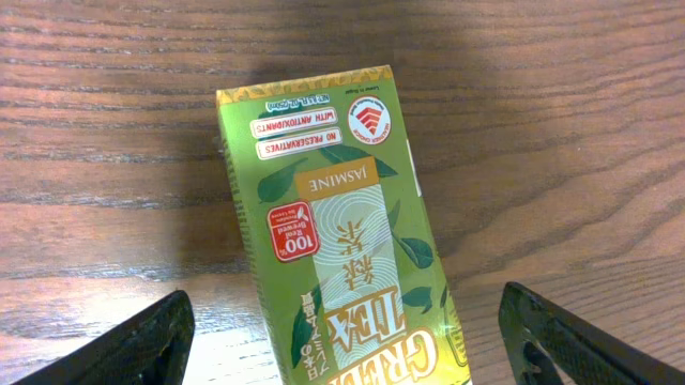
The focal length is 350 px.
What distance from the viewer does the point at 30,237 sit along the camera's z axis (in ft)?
0.38

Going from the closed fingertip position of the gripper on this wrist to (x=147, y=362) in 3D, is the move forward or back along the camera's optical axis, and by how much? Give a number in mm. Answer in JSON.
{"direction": "back", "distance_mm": 21}

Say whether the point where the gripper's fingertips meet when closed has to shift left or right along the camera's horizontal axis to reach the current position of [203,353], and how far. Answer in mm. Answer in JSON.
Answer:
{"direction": "left", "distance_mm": 50}

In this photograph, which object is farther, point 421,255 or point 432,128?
point 432,128

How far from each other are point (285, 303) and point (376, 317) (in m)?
0.03

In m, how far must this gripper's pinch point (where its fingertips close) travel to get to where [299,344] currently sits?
0.01

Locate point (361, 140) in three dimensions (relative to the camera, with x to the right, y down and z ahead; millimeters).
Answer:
(6, -15, 103)

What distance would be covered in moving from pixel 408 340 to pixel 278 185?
0.06 metres

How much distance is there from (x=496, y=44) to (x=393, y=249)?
0.12 meters

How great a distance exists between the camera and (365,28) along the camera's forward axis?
0.485 ft

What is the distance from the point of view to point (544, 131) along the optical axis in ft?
0.56

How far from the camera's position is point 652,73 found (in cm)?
18.9

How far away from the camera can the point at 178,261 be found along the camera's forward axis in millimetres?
127

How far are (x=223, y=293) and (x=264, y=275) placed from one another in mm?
46

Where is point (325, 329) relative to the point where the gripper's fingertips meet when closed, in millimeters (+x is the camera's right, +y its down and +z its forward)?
(-4, 4, 3)

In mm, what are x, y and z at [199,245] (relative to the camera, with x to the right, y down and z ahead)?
(-52, 20, 129)

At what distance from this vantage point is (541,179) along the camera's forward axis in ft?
0.55

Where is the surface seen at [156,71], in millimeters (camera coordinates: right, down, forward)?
(-67, -44, 127)

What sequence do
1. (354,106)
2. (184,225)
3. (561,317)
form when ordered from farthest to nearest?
(184,225)
(354,106)
(561,317)

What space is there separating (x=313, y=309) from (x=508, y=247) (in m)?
0.11

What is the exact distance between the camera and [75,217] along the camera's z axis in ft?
0.39

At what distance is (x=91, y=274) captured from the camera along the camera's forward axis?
0.12 metres

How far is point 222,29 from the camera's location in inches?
5.23

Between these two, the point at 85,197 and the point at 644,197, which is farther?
the point at 644,197

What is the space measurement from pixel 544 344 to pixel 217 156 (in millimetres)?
116

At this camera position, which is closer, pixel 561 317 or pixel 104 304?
pixel 561 317

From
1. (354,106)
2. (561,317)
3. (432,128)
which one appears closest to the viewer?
(561,317)
